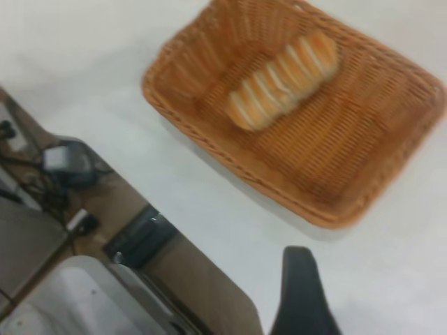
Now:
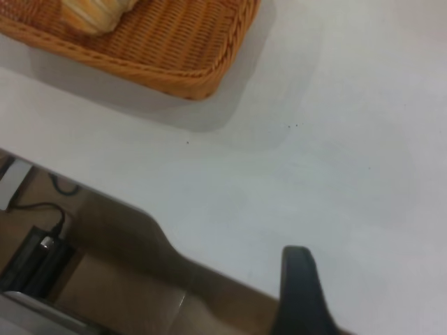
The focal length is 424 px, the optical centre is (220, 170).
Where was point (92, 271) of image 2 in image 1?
[188, 255]
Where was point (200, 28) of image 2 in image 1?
[344, 143]
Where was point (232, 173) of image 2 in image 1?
[336, 289]
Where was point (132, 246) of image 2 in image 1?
hidden
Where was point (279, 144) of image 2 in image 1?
[389, 276]
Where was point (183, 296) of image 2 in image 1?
hidden
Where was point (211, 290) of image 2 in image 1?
hidden
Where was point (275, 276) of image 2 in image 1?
out of view
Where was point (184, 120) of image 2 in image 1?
[306, 224]
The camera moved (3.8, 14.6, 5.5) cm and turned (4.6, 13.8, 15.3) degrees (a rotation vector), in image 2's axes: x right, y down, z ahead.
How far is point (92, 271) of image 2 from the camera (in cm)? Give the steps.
Same point in image 1: (188, 255)
Lens distortion: small
Without the rotation = (188, 255) rotated by (-4.6, -13.8, -15.3) degrees = (111, 315)
Parallax in y = 315 - 271 = 44 px
Pixels from centre = 315 - 170 = 145 px
Depth = (focal length * move down - pixels from centre * move ahead) / parallax = (424 * 14.6 - 145 * 5.5) / 44 = (6190.4 - 797.5) / 44 = 5392.9 / 44 = 122.6 cm
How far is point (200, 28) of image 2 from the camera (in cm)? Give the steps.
Same point in image 1: (344, 143)
Lens distortion: small
Without the rotation = (344, 143) rotated by (-4.6, -13.8, -15.3) degrees = (233, 160)
Parallax in y = 160 - 28 = 132 px
Pixels from centre = 160 - 170 = -10 px
Depth = (focal length * move down - pixels from centre * move ahead) / parallax = (424 * 14.6 - (-10) * 5.5) / 132 = (6190.4 - (-55)) / 132 = 6245.4 / 132 = 47.3 cm
